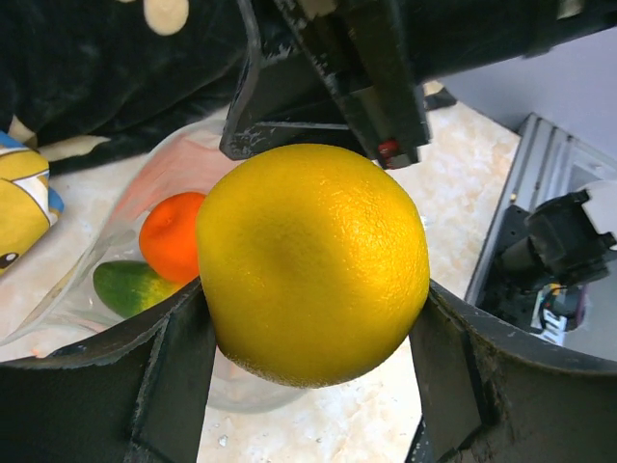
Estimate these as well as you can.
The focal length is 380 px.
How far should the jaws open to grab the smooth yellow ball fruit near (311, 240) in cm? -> 6 centimeters
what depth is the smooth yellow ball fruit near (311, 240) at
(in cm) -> 10 centimeters
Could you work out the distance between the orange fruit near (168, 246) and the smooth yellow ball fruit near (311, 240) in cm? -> 22 centimeters
